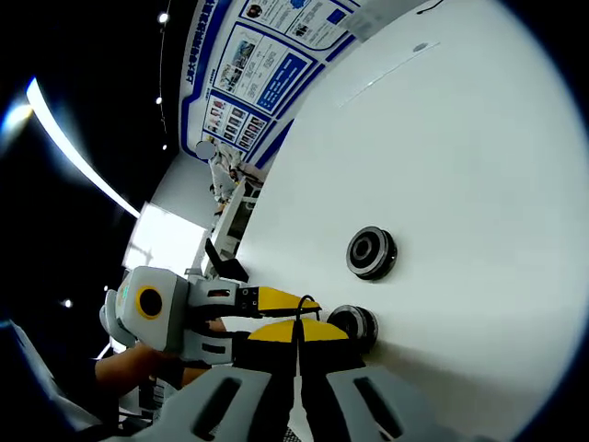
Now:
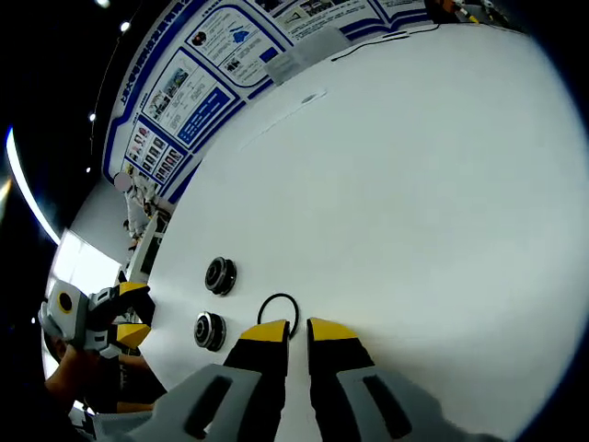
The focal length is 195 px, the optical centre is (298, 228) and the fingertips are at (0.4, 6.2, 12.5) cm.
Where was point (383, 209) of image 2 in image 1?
out of view
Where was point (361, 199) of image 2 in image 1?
out of view
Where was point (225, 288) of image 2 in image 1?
[382, 272]
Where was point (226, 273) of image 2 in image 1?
[388, 252]
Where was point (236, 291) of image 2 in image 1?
[397, 275]
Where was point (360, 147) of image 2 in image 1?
out of view
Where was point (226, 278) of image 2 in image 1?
[387, 259]
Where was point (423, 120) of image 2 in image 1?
out of view
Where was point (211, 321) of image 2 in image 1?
[363, 322]
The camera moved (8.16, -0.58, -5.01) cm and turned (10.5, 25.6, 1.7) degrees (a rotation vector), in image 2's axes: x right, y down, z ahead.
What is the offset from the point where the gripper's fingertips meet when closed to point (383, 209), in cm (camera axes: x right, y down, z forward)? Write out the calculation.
Match in image 1: out of view, so can't triangulate
Depth by eye ≈ 13.5 cm
Right of the camera ≈ 6.3 cm
Down from the camera ≈ -1.4 cm
From the fingertips = (right, down, depth) − fingertips = (6.3, -1.4, 13.5) − (0.4, 6.2, 12.5) = (5.9, -7.6, 1.0) cm
Between the fingers? no
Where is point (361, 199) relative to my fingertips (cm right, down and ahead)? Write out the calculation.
Match in image 1: out of view, so can't triangulate
Depth by eye ≈ 15.2 cm
Right of the camera ≈ 5.1 cm
Down from the camera ≈ -2.4 cm
From the fingertips = (right, down, depth) − fingertips = (5.1, -2.4, 15.2) − (0.4, 6.2, 12.5) = (4.7, -8.6, 2.7) cm
Between the fingers? no
